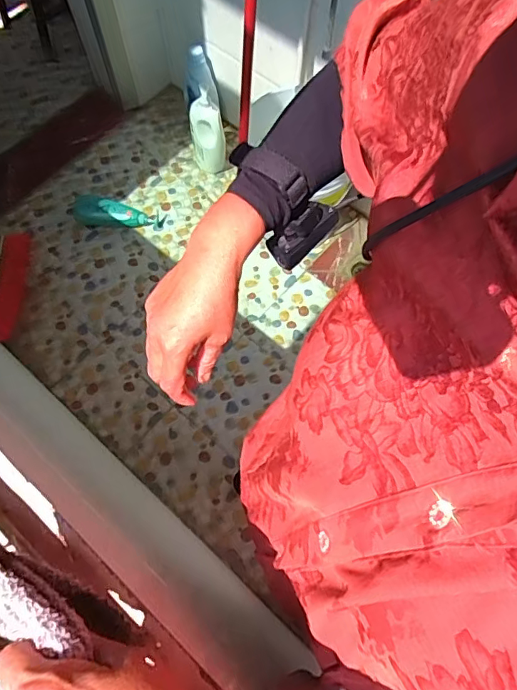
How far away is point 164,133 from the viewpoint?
71.04 inches

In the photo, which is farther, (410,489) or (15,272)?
(15,272)

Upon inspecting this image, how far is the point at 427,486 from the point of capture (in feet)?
0.733

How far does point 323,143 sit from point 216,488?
1.148m

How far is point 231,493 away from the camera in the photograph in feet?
4.470

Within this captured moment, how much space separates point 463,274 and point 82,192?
1.670 metres

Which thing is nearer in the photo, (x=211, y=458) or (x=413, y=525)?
(x=413, y=525)

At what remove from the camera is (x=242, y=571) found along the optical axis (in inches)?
49.49

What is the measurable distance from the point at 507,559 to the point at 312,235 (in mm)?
337

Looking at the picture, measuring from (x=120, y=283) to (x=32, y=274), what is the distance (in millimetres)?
284

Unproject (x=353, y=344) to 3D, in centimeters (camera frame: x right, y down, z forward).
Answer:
(5.4, 0.0, 28.2)

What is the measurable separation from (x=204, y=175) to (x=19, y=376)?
89.0cm

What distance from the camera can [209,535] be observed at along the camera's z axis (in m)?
1.287

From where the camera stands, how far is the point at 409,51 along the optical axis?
0.328 meters

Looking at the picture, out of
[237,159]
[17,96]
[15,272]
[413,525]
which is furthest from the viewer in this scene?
[17,96]

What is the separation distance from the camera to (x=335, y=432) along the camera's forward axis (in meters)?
0.277

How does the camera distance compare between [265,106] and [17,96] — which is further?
[17,96]

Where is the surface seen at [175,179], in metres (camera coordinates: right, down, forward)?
(-0.289, -0.576, 1.729)

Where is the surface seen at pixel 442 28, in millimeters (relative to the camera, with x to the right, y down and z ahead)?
(107, -184, 289)

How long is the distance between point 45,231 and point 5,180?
0.317m

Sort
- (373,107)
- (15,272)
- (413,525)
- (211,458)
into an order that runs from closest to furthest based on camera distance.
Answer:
(413,525) → (373,107) → (211,458) → (15,272)

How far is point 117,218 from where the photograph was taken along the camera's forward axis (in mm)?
1622

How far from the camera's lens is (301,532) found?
32.1cm
